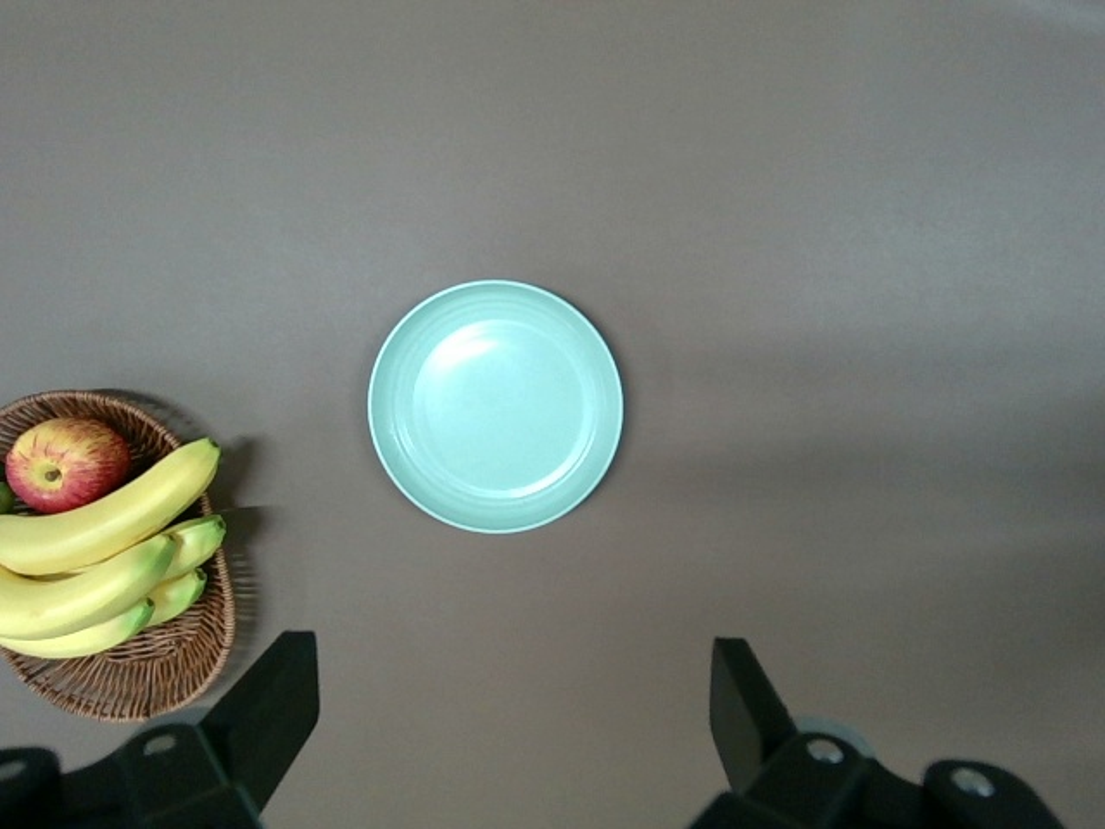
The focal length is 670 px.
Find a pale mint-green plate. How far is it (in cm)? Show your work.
Pixel: (492, 387)
Edges: (368, 406), (622, 406)
Size in pixels = 622 - 368 = 254 px
True size: about 19.9 cm
Depth = focal length * true size / size in pixels = 670 * 19.9 / 254 = 52.5 cm
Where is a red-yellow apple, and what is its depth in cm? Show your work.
Pixel: (66, 461)
Edges: (46, 422), (86, 501)
Size in pixels = sqrt((86 - 46)^2 + (501 - 422)^2) = 89 px
True size: about 6.4 cm
Depth = focal length * true size / size in pixels = 670 * 6.4 / 89 = 48.2 cm
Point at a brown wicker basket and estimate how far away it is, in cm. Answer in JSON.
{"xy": [147, 677], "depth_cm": 56.9}
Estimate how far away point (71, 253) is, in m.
0.53
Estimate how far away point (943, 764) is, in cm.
10.0
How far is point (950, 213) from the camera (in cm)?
52.1
